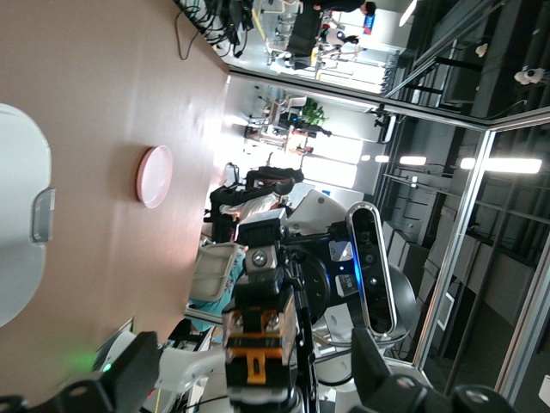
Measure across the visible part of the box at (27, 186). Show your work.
True span: about 21.4 cm
Opposite edges: (27, 115), (27, 304)
Apparent span = 304 - 115 = 189 px
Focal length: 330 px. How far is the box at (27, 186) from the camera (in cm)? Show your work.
Depth = focal length * true span / apparent span = 330 * 21.4 / 189 = 37.4 cm
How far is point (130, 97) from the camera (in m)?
0.798
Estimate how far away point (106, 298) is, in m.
0.886
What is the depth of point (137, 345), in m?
0.134
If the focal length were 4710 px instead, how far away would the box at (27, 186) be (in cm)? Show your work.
Depth = focal length * true span / apparent span = 4710 * 21.4 / 189 = 533.3 cm
